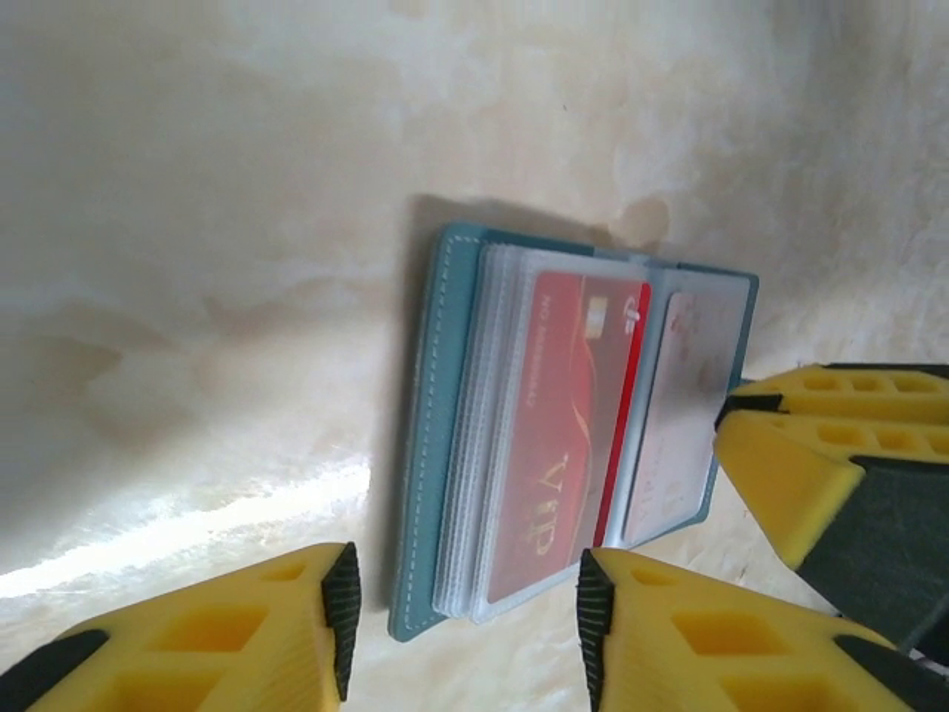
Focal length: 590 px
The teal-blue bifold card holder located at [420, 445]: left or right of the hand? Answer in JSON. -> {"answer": "left"}
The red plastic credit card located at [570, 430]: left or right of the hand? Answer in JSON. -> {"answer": "right"}
